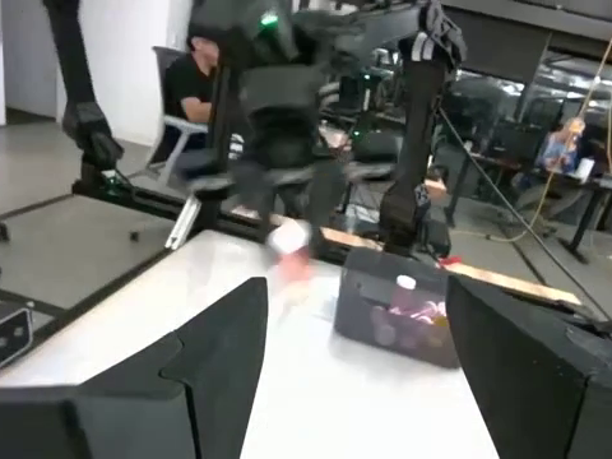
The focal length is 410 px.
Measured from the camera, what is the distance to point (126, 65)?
3591 millimetres

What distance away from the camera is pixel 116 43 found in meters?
3.531

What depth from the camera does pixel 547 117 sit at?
327.7 cm

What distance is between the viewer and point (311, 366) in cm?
48.1

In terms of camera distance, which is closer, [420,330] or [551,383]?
[551,383]

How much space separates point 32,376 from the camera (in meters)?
0.404

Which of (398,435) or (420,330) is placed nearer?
(398,435)

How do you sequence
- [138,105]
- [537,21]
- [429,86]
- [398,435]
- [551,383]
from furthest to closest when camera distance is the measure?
[138,105]
[537,21]
[429,86]
[398,435]
[551,383]

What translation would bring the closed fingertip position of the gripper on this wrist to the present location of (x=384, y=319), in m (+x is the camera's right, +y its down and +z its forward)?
(0.082, 0.095, 0.410)

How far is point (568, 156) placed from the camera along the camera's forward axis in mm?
3185

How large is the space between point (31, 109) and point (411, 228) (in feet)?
14.813

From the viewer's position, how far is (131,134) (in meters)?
3.800

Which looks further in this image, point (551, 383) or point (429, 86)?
point (429, 86)

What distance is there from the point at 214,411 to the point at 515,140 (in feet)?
12.272

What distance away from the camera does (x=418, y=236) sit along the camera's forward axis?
0.732 m

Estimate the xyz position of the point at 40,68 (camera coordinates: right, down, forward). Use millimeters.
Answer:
(-2433, -1480, 3920)

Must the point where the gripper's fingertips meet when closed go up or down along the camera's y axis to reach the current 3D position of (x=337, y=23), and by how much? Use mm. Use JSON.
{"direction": "up", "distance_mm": 197}

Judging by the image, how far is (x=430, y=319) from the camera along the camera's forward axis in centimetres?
54.9

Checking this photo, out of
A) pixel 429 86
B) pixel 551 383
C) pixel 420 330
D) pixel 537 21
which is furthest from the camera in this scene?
pixel 537 21

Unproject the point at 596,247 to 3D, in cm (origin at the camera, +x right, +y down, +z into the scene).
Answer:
(248.4, 15.8, 340.3)

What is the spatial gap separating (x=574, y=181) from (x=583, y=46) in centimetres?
104.2

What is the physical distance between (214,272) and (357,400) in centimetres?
31.0

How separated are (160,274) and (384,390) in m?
0.356

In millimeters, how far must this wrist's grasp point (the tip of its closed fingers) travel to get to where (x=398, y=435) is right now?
356

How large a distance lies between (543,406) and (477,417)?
0.441 m

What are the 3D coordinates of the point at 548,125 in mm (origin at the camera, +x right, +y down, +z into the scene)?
(1999, -855, 3292)

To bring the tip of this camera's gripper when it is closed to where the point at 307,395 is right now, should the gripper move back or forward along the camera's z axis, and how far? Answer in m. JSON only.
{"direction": "forward", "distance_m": 0.328}
